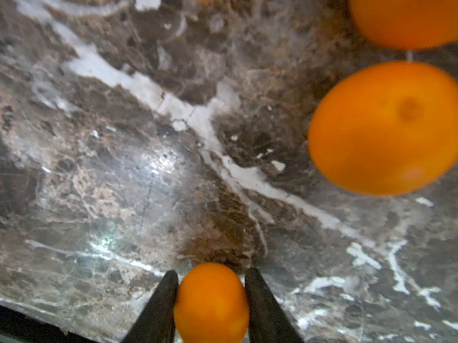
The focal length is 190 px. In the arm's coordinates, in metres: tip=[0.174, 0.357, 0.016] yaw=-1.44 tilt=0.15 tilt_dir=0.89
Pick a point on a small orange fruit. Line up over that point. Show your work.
Small orange fruit: pixel (404, 19)
Going straight down, the gripper lands at: (213, 280)
Error right in the picture ≈ 0.042 m
Error up in the picture ≈ 0.094 m
Picture right, in the arm's axes = (cos(yaw), sin(yaw)) = (cos(-1.44), sin(-1.44)) = (0.130, -0.991)
Picture up, in the arm's axes = (-sin(yaw), cos(yaw)) = (0.991, 0.130)
Move = error right * picture right + error up * picture up = 0.042 * (0.130, -0.991) + 0.094 * (0.991, 0.130) = (0.099, -0.029) m
New position = tip + move = (0.174, 0.357) + (0.099, -0.029) = (0.273, 0.328) m
Distance to move = sqrt(0.099^2 + (-0.029)^2) = 0.103 m
Lined up before moving (within 0.02 m)? 0.103 >= 0.02, so no
